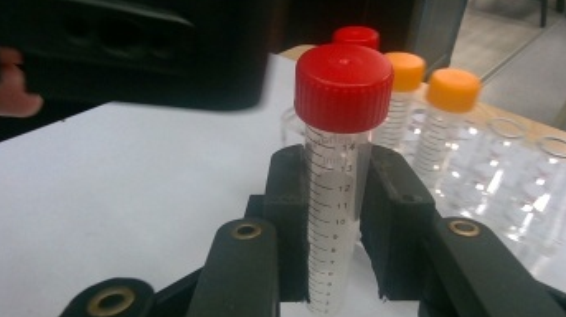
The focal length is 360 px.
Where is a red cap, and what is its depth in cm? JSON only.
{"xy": [344, 71], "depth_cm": 6.8}
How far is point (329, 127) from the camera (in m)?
0.072
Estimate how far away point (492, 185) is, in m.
0.177
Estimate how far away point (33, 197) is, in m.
0.257
